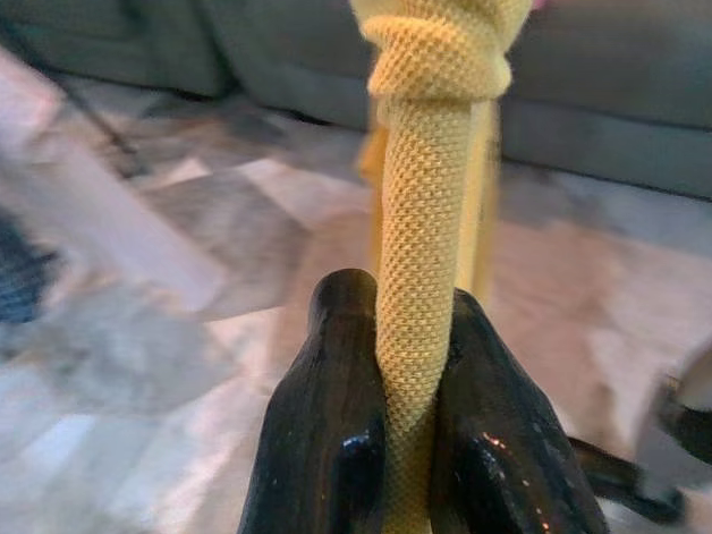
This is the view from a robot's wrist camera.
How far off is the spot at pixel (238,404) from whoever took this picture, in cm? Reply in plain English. The depth of the spot at pixel (238,404) is 83.8cm.
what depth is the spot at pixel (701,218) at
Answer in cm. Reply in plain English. In this image, the depth of the spot at pixel (701,218) is roughly 93.8cm.
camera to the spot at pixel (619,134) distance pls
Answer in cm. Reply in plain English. The z-distance from the camera to the spot at pixel (619,134) is 86.7cm.
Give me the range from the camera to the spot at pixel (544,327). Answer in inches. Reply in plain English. The spot at pixel (544,327) lies at roughly 33.7in from the camera.
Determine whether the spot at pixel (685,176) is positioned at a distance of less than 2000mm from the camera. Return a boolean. true
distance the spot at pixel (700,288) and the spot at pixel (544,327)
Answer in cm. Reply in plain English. As the crow flies, the spot at pixel (700,288) to the spot at pixel (544,327) is 31.1cm.
